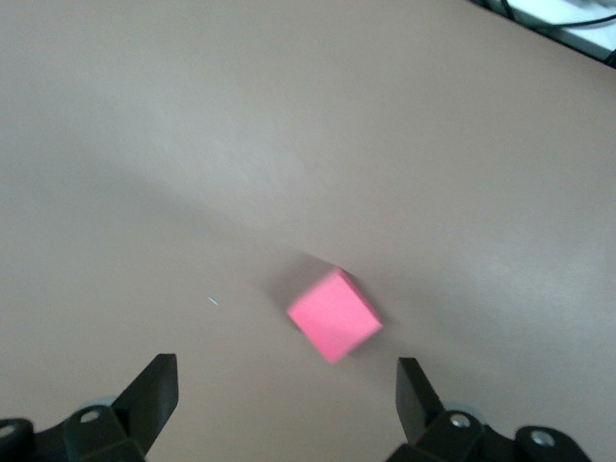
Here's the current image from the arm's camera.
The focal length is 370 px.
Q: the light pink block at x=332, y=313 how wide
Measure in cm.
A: Somewhere near 6.3 centimeters.
